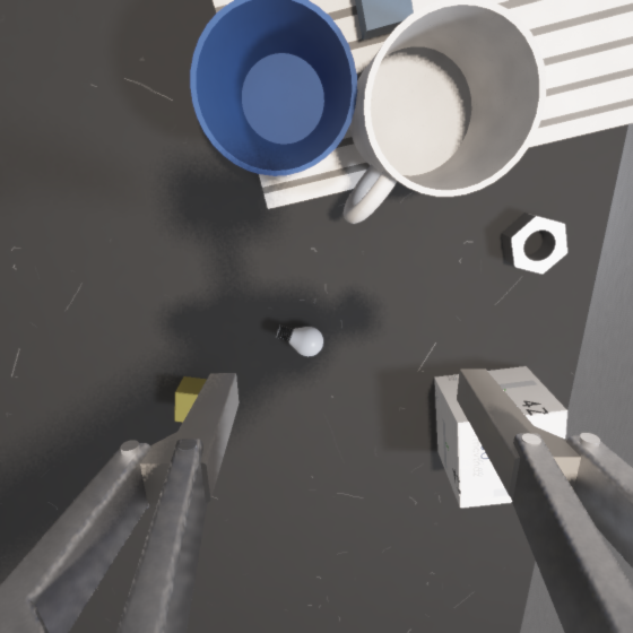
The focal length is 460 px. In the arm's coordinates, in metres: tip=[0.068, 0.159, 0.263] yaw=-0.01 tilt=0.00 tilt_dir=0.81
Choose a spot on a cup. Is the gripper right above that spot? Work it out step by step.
Cup: at (274, 85)
Where the gripper would land: (329, 250)
Error right in the image ≈ -0.036 m
Error up in the image ≈ 0.118 m
Image right, in the arm's axes = (cos(yaw), sin(yaw)) = (cos(-0.01), sin(-0.01)) = (1.000, -0.010)
Image up, in the arm's axes = (-sin(yaw), cos(yaw)) = (0.010, 1.000)
Move = error right × image right + error up × image up = -0.036 × (1.000, -0.010) + 0.118 × (0.010, 1.000) = (-0.035, 0.118) m
New position = tip + move = (0.068, 0.159) + (-0.035, 0.118) = (0.033, 0.277) m
Length of the move = √((-0.035)² + 0.118²) = 0.123 m
Lined up (within 0.02 m)? 0.123 ≥ 0.02, so no
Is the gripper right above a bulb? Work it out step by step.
Bulb: at (302, 339)
Where the gripper would land: (329, 250)
Error right in the image ≈ -0.022 m
Error up in the image ≈ -0.066 m
Image right, in the arm's axes = (cos(yaw), sin(yaw)) = (cos(-0.01), sin(-0.01)) = (1.000, -0.010)
Image up, in the arm's axes = (-sin(yaw), cos(yaw)) = (0.010, 1.000)
Move = error right × image right + error up × image up = -0.022 × (1.000, -0.010) + (-0.066) × (0.010, 1.000) = (-0.023, -0.066) m
New position = tip + move = (0.068, 0.159) + (-0.023, -0.066) = (0.045, 0.093) m
Length of the move = √((-0.023)² + (-0.066)²) = 0.070 m
Lined up (within 0.02 m)? 0.070 ≥ 0.02, so no
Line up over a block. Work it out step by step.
Block: at (381, 16)
Where the gripper would land: (329, 250)
Error right in the image ≈ 0.032 m
Error up in the image ≈ 0.151 m
Image right, in the arm's axes = (cos(yaw), sin(yaw)) = (cos(-0.01), sin(-0.01)) = (1.000, -0.010)
Image up, in the arm's axes = (-sin(yaw), cos(yaw)) = (0.010, 1.000)
Move = error right × image right + error up × image up = 0.032 × (1.000, -0.010) + 0.151 × (0.010, 1.000) = (0.034, 0.151) m
New position = tip + move = (0.068, 0.159) + (0.034, 0.151) = (0.102, 0.310) m
Length of the move = √(0.034² + 0.151²) = 0.155 m
Lined up before moving (within 0.02 m)? 0.155 ≥ 0.02, so no
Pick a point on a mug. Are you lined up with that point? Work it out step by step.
Mug: at (447, 103)
Where the gripper would land: (329, 250)
Error right in the image ≈ 0.084 m
Error up in the image ≈ 0.104 m
Image right, in the arm's axes = (cos(yaw), sin(yaw)) = (cos(-0.01), sin(-0.01)) = (1.000, -0.010)
Image up, in the arm's axes = (-sin(yaw), cos(yaw)) = (0.010, 1.000)
Move = error right × image right + error up × image up = 0.084 × (1.000, -0.010) + 0.104 × (0.010, 1.000) = (0.085, 0.103) m
New position = tip + move = (0.068, 0.159) + (0.085, 0.103) = (0.153, 0.262) m
Length of the move = √(0.085² + 0.103²) = 0.134 m
Lined up (within 0.02 m)? 0.134 ≥ 0.02, so no
